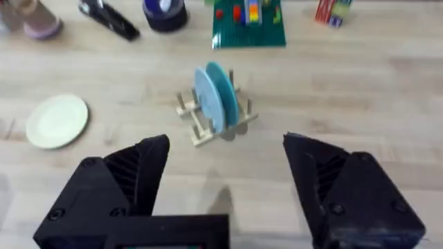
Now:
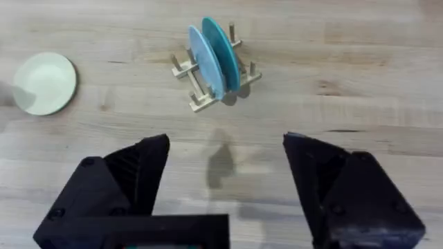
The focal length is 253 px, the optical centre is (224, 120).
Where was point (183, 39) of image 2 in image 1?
[188, 86]
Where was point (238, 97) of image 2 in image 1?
[237, 134]
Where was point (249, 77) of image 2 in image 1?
[247, 115]
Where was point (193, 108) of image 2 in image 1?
[194, 143]
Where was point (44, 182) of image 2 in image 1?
[37, 216]
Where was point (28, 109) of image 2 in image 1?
[37, 142]
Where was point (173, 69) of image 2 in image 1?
[177, 108]
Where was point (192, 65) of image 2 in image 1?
[195, 105]
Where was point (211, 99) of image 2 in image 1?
[211, 134]
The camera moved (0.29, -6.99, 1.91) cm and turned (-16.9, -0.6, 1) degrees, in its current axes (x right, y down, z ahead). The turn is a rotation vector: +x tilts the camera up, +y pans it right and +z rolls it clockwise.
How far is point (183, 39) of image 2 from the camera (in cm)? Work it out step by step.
Same point in image 1: (188, 86)
Lens distortion: small
With the camera's turn undone = (188, 86) rotated by (16.9, 0.6, -1) degrees = (186, 5)
Parallax in y = 5 − 39 = -34 px
Pixels from centre = 5 − 120 = -115 px
Depth = (focal length × move down − pixels from centre × move ahead) / parallax = (253 × (-6.99) − (-115) × 1.91) / (-34) = (-1768.47 − (-219.65)) / (-34) = -1548.82 / (-34) = 45.6 cm
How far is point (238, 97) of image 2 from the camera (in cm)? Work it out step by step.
Same point in image 1: (237, 134)
Lens distortion: small
With the camera's turn undone = (237, 134) rotated by (16.9, 0.6, -1) degrees = (240, 58)
Parallax in y = 58 − 97 = -39 px
Pixels from centre = 58 − 120 = -62 px
Depth = (focal length × move down − pixels from centre × move ahead) / parallax = (253 × (-6.99) − (-62) × 1.91) / (-39) = (-1768.47 − (-118.42)) / (-39) = -1650.05 / (-39) = 42.3 cm
